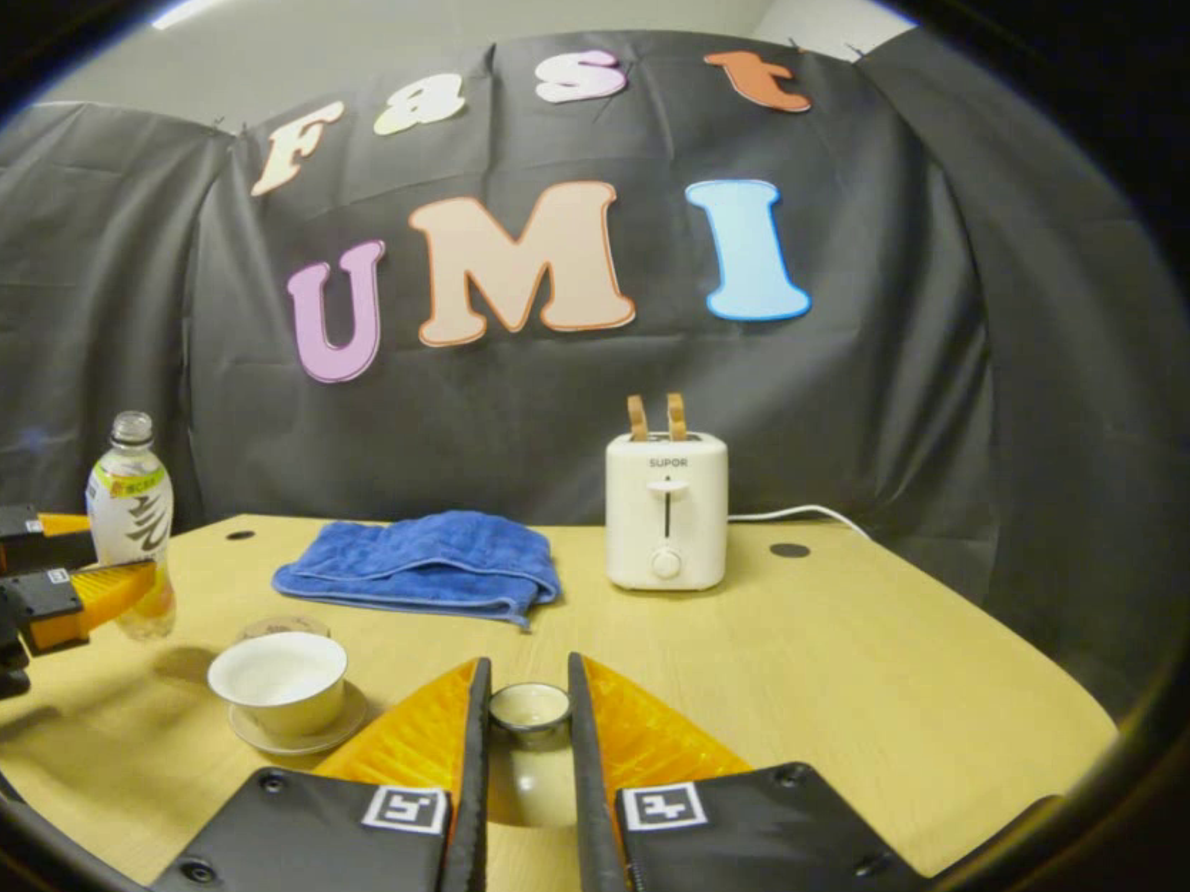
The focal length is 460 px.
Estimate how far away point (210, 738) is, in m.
0.203
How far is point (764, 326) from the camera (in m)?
0.556
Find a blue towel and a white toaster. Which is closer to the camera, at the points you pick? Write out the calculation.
Blue towel: at (458, 563), depth ≈ 44.5 cm
White toaster: at (668, 473), depth ≈ 39.6 cm
Depths: 39.6 < 44.5
Answer: white toaster
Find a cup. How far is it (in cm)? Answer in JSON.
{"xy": [276, 672], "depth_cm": 23.5}
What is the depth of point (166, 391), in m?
0.792
